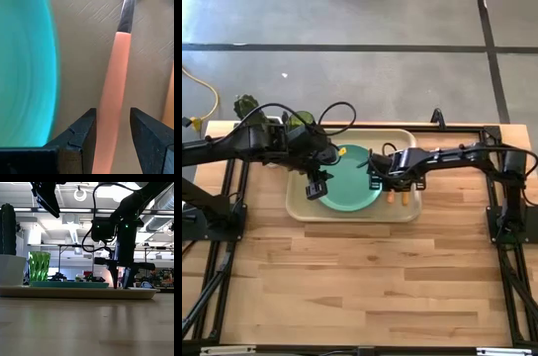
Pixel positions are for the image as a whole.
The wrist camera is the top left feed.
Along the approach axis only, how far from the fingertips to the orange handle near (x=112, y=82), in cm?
1.1 cm

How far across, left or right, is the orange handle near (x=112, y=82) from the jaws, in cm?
0.1 cm to the left

